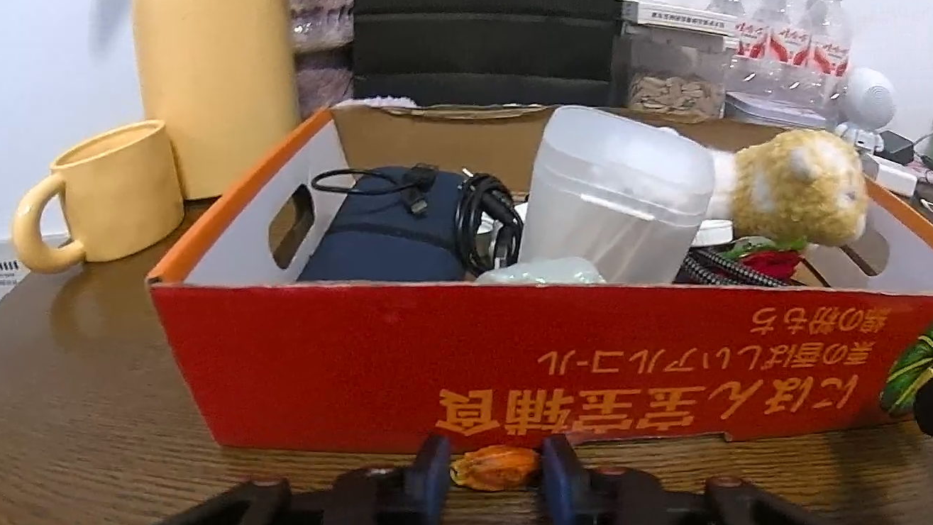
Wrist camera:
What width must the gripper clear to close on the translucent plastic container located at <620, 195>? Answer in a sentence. To grasp the translucent plastic container located at <620, 195>, the gripper must open about 6.2 cm.
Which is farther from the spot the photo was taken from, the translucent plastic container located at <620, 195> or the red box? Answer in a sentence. As for the translucent plastic container located at <620, 195> and the red box, the farther away is the translucent plastic container.
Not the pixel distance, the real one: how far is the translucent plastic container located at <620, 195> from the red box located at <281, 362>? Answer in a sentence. The real-world distance between the translucent plastic container located at <620, 195> and the red box located at <281, 362> is approximately 12.2 cm.
